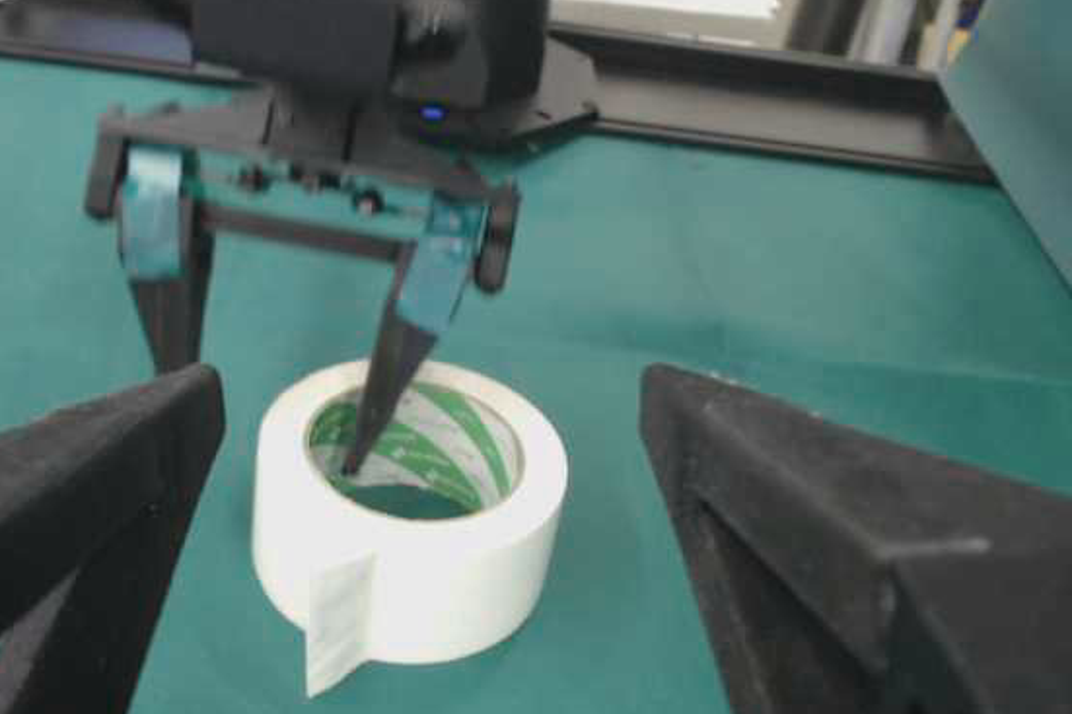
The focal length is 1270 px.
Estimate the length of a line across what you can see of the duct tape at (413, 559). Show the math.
Physical size ≈ 10.9 cm
Opposite edges: (254, 548), (567, 468)
Size in pixels = √((567 − 254)² + (548 − 468)²) = 323 px
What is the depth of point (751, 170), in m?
0.77
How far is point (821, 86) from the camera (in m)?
0.90
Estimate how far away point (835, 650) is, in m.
0.12
